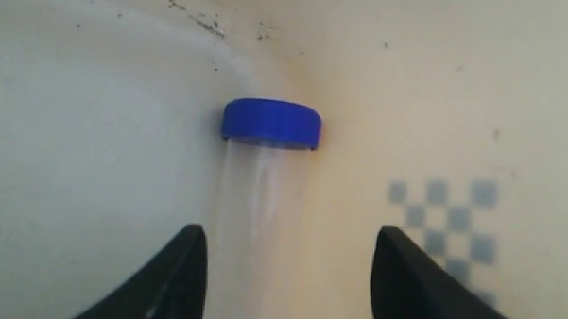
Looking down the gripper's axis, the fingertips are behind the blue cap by 4 centimetres.
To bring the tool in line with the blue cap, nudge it left.
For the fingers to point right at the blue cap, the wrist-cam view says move up.
